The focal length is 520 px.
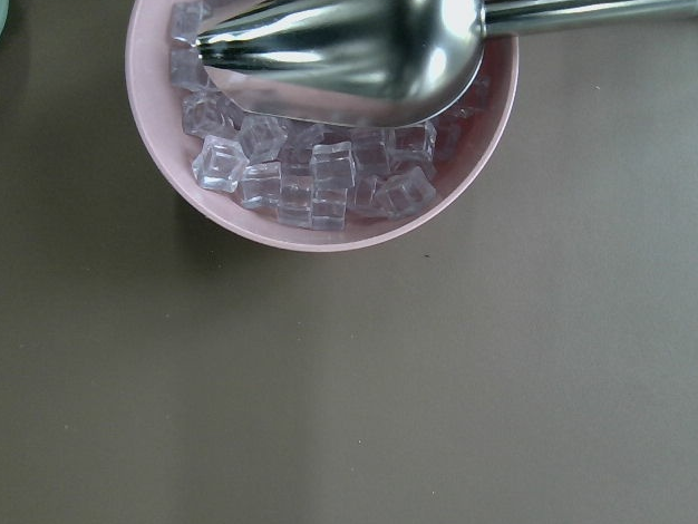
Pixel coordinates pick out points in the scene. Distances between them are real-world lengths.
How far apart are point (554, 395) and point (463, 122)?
0.620ft

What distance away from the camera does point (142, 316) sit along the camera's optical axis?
1.158 feet

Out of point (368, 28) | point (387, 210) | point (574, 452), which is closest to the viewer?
point (368, 28)

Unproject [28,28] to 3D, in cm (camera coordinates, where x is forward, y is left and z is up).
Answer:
(36.2, 22.6, 16.5)

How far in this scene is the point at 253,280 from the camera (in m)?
0.352

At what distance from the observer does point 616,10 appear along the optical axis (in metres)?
0.228

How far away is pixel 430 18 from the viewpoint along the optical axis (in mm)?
232

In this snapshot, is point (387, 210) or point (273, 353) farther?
point (273, 353)

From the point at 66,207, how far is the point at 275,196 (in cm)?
16.3

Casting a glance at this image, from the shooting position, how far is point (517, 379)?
1.127 ft

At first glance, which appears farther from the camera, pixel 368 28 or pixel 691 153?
pixel 691 153

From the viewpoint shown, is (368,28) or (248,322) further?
(248,322)

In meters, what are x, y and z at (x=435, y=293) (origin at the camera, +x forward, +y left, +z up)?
(0.347, -0.058, -0.021)

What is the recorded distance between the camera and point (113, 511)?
34.9 cm

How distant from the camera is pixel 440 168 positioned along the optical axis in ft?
0.956

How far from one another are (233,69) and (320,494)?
0.883 feet

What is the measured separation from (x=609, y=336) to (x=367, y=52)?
0.243 m

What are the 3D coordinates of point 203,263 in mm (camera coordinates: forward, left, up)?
(353, 99, -1)

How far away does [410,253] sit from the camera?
34.9 cm

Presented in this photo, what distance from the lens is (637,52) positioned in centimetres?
34.8

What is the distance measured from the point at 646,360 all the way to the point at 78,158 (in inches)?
16.10

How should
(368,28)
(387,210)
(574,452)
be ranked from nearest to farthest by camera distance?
(368,28), (387,210), (574,452)

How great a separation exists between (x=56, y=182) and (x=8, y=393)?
14.8cm
